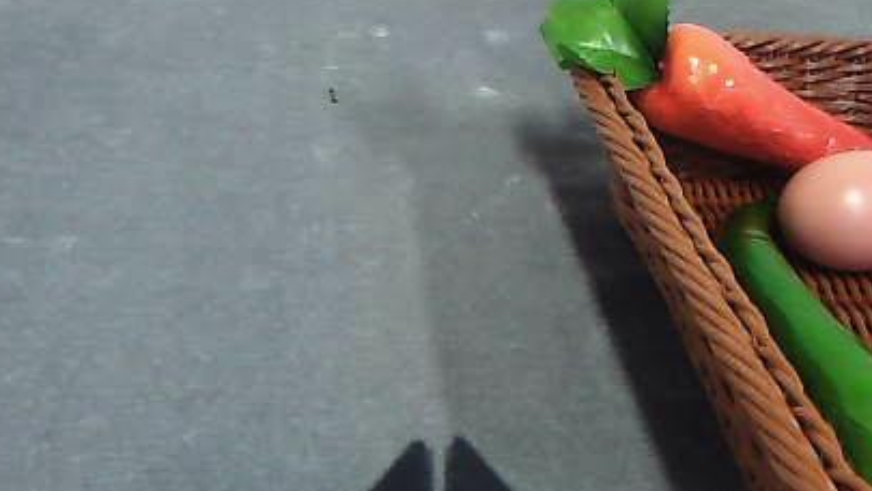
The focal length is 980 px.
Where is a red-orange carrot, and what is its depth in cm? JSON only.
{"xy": [748, 102], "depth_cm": 37.4}
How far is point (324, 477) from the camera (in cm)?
28.0
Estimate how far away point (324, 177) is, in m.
0.416
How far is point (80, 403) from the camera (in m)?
0.294
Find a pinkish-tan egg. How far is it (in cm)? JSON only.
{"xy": [858, 212], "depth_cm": 34.6}
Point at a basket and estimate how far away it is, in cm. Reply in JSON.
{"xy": [748, 423], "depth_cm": 23.0}
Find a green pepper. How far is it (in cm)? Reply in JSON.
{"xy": [845, 373], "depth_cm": 27.0}
